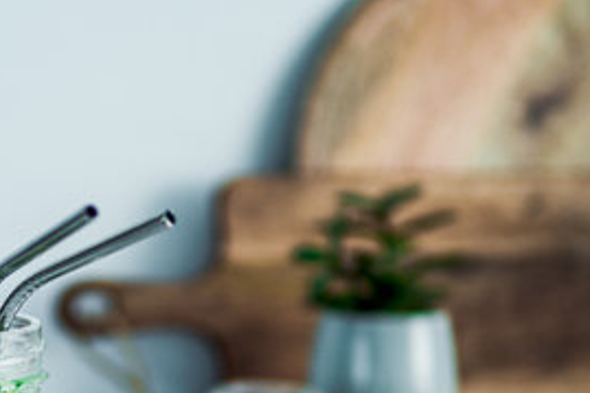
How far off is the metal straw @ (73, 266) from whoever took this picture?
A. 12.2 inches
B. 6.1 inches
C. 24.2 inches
C
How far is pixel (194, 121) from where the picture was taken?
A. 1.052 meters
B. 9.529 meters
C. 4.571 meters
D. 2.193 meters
A
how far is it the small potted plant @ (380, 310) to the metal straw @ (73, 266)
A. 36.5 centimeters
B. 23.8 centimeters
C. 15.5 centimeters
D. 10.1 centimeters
A
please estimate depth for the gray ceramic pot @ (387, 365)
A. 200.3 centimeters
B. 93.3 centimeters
B
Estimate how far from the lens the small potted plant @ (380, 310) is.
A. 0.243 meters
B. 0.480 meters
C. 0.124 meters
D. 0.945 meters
D
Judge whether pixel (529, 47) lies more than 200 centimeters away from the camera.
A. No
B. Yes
A
